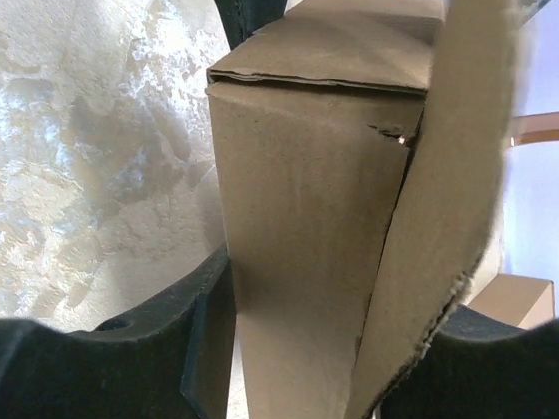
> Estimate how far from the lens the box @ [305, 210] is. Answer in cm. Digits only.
9.0
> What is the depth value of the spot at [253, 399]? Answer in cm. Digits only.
16.4
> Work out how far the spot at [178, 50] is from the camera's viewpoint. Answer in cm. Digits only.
20.7
